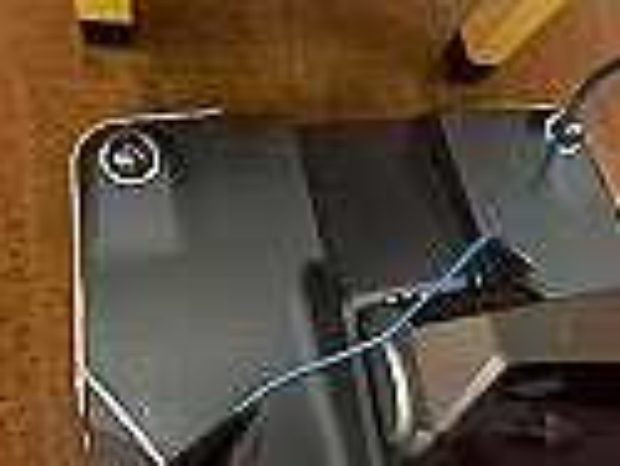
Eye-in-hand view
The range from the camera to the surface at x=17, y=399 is 620 mm.
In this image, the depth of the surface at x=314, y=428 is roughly 386 mm.
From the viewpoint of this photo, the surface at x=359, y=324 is 405 mm away.
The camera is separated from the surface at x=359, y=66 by 894 mm.
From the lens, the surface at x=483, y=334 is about 280 mm away.
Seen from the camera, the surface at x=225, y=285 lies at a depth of 425 mm.
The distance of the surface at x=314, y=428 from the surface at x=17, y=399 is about 465 mm.
